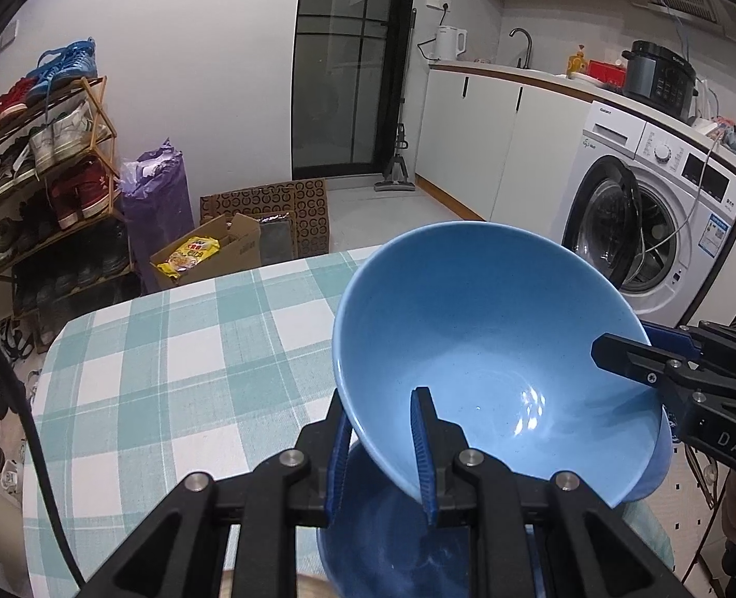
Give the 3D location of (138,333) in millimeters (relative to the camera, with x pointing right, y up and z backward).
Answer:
(-323, -44, -360)

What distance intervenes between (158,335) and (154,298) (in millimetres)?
89

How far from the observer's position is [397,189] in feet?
6.447

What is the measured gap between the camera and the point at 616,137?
2.222 ft

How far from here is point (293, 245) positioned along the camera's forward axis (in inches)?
46.08

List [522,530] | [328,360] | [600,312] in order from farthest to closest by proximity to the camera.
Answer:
1. [328,360]
2. [600,312]
3. [522,530]

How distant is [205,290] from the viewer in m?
0.436

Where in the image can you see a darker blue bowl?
(400, 555)

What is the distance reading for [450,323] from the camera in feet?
0.615

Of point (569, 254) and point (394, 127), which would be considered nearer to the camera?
point (569, 254)

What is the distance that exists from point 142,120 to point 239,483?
47.25 inches

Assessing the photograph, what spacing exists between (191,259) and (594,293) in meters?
0.869

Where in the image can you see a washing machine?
(660, 218)

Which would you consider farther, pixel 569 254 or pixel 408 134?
pixel 408 134

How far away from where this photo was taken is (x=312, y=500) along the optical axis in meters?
0.062

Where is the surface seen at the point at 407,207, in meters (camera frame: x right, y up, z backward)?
(0.226, 0.536, -1.801)

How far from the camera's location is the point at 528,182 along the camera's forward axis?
1203mm

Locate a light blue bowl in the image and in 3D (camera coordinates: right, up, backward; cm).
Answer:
(489, 353), at (7.6, -3.4, -18.9)

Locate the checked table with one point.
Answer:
(177,363)

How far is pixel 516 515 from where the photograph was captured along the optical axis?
0.049 metres

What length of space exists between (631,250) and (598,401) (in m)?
0.626

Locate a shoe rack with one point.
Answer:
(48, 176)
